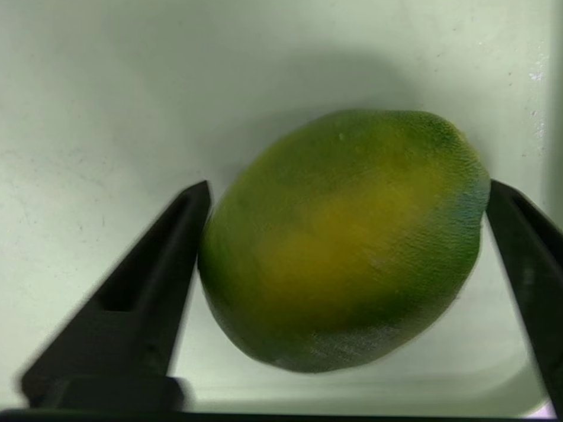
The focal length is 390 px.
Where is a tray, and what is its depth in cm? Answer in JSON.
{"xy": [113, 98], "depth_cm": 12.9}
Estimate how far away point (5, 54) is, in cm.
12.6
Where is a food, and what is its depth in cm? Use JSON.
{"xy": [342, 237], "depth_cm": 7.3}
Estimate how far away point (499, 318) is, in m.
0.16
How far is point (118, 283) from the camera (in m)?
0.08
